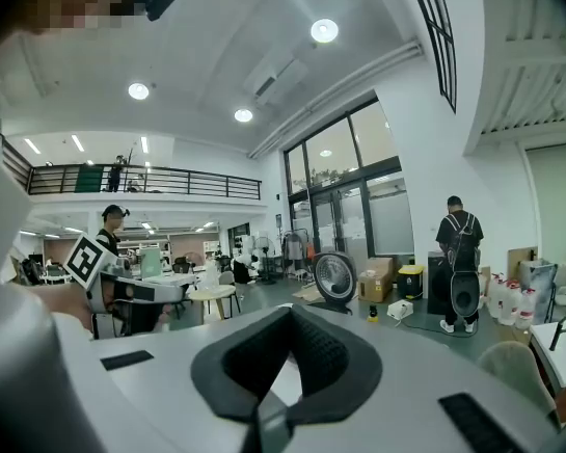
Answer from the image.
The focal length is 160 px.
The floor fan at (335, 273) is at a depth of seventy-five centimetres.
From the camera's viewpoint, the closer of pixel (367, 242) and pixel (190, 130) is pixel (367, 242).
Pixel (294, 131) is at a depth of four hundred thirty-eight centimetres.
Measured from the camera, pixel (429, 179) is two hundred seven centimetres away.
